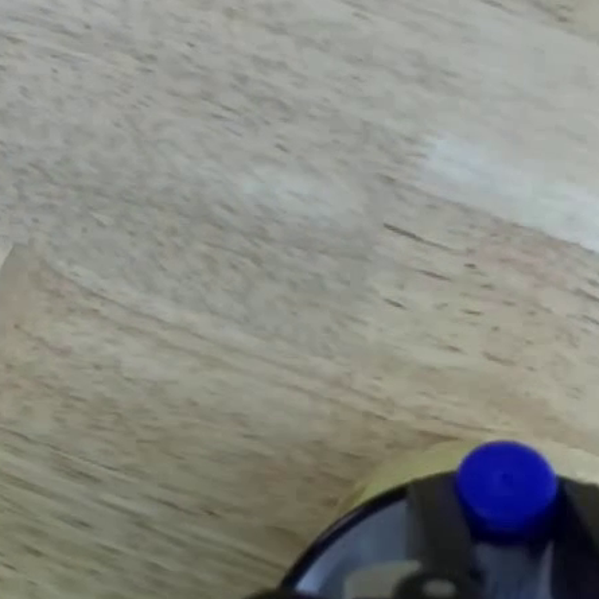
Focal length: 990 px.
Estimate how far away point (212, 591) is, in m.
0.286
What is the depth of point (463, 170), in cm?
26.6
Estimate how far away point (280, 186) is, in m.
0.270
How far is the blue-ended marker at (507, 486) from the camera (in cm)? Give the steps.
True span: about 1.8 cm
Endpoints: (491, 442), (527, 537)
Span in pixels = sqrt((527 - 491)^2 + (537 - 442)^2) = 102 px
Distance from the camera = focal length * true span / span in pixels = 990 * 1.8 / 102 = 17.5 cm
